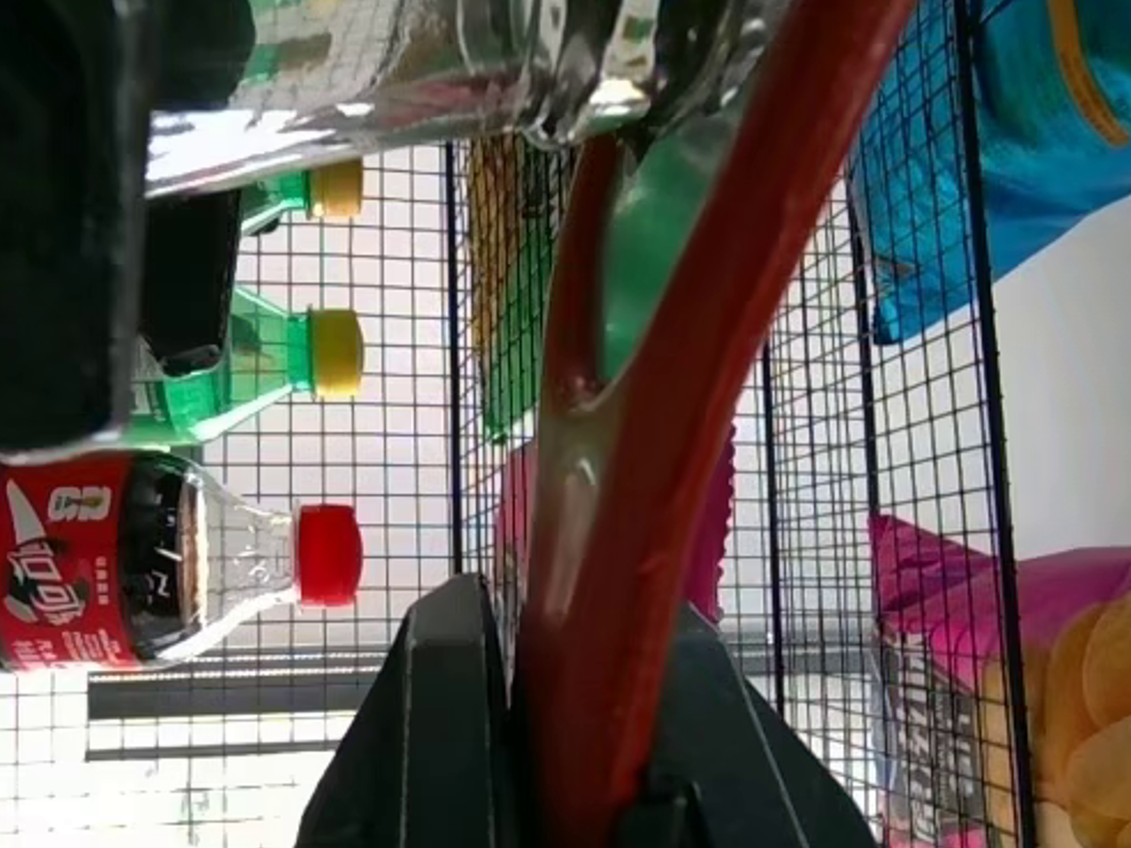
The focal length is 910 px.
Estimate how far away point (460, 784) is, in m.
0.062
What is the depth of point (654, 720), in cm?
6.3
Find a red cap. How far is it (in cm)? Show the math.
Position in the image: (327, 534)
Edge pixels: (329, 504), (329, 605)
Size in the image = 605 - 504 = 101 px
Actual size: about 2.8 cm
Depth = focal length * actual size / size in the image = 910 * 2.8 / 101 = 25.2 cm
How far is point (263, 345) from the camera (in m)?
0.302
